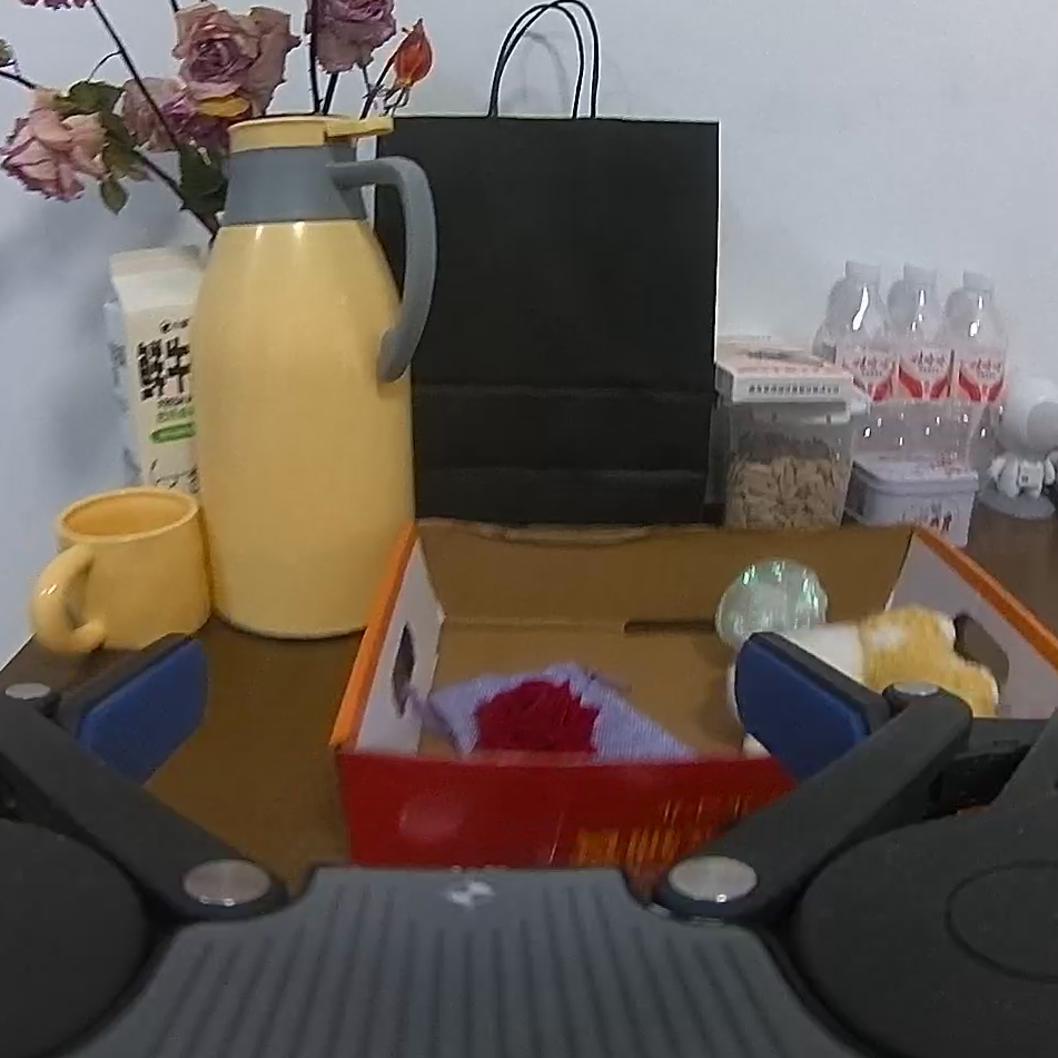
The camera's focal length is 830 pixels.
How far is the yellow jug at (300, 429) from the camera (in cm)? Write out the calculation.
Real size ≈ 31.2 cm
Edges: (283, 635), (328, 118)
Size in pixels = √((328 − 283)² + (635 − 118)²) = 519 px
Depth = focal length × real size ÷ size in pixels = 830 × 31.2 ÷ 519 = 49.9 cm
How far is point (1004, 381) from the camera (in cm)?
69.1
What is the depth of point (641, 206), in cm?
57.6
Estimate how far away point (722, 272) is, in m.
0.699
